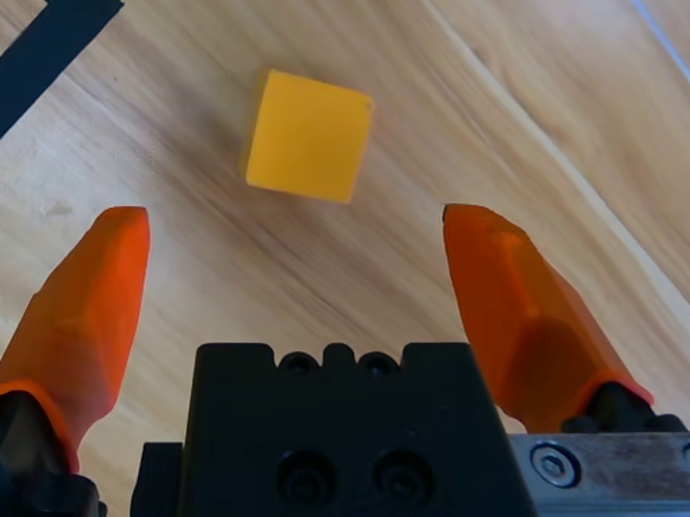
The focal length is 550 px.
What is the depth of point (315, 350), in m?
0.25
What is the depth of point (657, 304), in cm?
27.2
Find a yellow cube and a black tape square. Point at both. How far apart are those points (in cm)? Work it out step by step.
Yellow cube: at (311, 137), depth ≈ 18.6 cm
Black tape square: at (13, 78), depth ≈ 20.6 cm
Difference in the image plane ≈ 11.4 cm
Depth difference = 20.6 - 18.6 = 2.0 cm
Straight-line distance = sqrt(difference in the image plane^2 + depth difference^2) = sqrt(11.4^2 + 2.0^2) = 11.6 cm
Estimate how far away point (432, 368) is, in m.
0.08
